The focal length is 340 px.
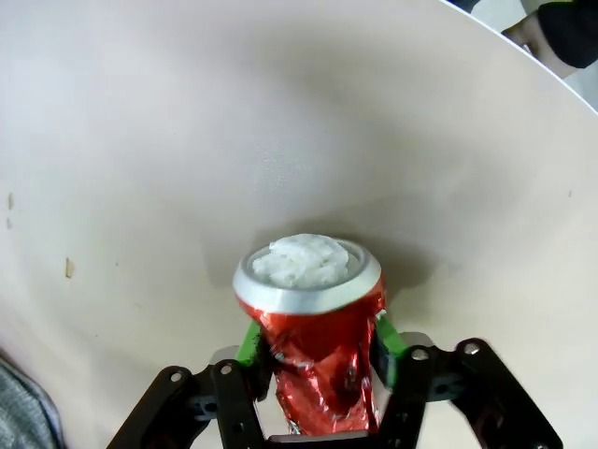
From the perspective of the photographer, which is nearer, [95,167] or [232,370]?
[232,370]

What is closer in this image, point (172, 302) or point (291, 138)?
point (291, 138)

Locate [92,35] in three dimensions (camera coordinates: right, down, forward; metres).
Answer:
(-0.096, -0.091, 0.119)

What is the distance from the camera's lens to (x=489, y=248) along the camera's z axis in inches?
5.40

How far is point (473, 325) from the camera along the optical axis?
0.488 ft

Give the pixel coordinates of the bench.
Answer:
(280,112)

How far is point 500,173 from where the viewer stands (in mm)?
127

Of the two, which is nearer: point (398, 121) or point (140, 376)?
point (398, 121)

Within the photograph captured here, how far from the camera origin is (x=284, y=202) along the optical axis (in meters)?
0.137

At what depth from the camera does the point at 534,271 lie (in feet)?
0.455

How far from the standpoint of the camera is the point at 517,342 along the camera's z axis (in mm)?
151

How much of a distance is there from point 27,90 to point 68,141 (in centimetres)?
4.5

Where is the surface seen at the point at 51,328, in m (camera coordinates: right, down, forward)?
(-0.158, 0.064, 0.171)

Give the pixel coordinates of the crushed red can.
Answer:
[322, 351]

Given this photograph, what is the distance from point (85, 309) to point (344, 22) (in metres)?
0.193

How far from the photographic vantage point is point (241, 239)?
0.470 ft

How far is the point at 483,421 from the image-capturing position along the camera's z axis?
0.083m

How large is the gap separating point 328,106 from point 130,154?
8.8 cm

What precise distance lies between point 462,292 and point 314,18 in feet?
0.442
